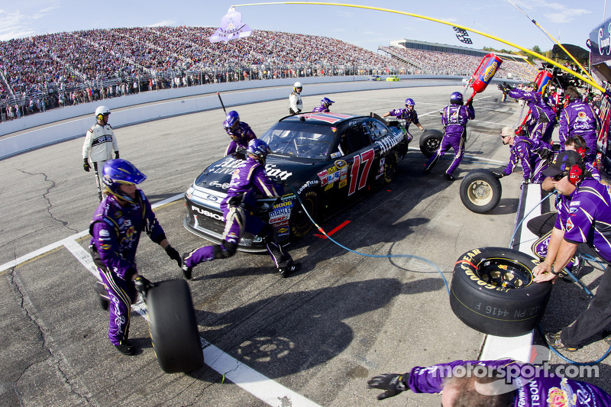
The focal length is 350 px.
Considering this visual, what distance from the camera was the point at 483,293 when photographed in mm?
3283

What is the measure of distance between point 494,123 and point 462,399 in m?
17.0

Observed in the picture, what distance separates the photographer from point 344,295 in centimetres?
417

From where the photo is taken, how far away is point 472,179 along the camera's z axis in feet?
21.1

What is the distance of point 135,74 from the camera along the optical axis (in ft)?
96.6

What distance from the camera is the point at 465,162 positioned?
32.2 ft

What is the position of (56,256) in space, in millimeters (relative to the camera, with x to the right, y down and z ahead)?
(-3762, 798, 5340)

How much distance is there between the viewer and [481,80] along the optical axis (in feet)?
28.0

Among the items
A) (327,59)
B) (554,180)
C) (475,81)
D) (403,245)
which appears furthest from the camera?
(327,59)

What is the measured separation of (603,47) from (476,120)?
1337cm

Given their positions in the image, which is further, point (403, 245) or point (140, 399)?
point (403, 245)

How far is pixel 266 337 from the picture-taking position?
140 inches

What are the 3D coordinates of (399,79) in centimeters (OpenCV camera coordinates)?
(1312, -1721, 4906)

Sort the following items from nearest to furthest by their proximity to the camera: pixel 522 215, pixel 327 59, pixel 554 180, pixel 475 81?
pixel 554 180
pixel 522 215
pixel 475 81
pixel 327 59

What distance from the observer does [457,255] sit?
199 inches

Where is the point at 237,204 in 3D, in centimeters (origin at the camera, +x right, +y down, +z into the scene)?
(-82, 1, 427)

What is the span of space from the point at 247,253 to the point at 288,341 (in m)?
1.85

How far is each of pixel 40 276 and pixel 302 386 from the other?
4.06m

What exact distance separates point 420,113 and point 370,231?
14.5 metres

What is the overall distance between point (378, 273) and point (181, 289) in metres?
2.57

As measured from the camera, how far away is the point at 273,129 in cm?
664

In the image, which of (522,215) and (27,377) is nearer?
(27,377)

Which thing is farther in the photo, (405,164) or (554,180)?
(405,164)
